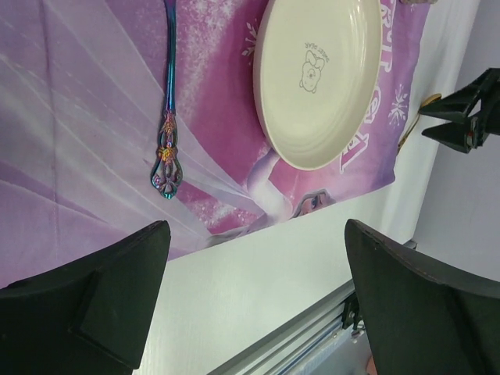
end effector approach offset of the plate located at (318,48) (cm) ... 21.8
the plate located at (318,48) left/right from fingers (cm) ... right: 6.0
